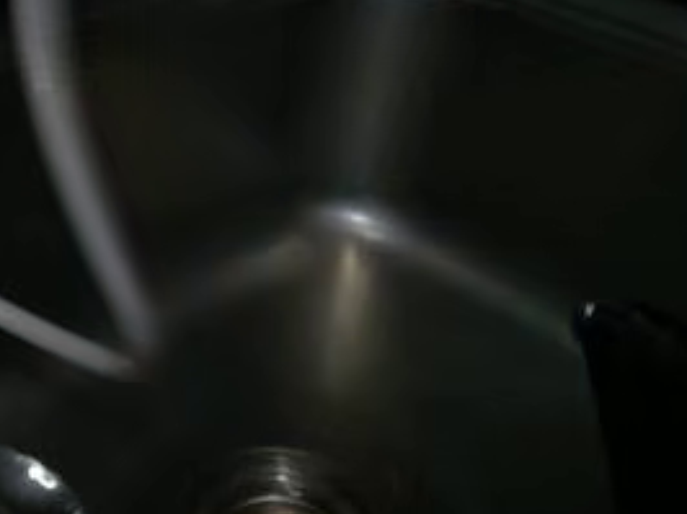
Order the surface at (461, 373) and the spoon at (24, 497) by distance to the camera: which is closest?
spoon at (24, 497)
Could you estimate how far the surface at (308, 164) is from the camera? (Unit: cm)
69.5
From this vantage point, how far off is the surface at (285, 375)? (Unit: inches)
25.5
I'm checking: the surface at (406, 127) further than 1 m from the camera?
No.
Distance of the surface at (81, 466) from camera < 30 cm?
No.
